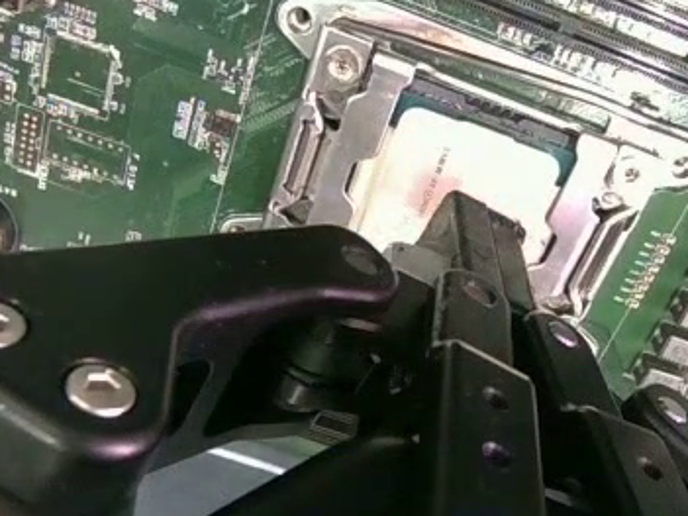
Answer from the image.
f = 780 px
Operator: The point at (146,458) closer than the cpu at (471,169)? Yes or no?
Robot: yes
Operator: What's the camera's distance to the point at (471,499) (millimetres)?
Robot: 75 mm
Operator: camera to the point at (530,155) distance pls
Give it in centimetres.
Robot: 17.5 cm
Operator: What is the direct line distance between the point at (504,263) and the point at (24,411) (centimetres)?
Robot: 10.0 cm
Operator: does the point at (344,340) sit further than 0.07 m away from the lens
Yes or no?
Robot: yes
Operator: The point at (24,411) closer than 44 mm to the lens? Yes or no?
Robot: no
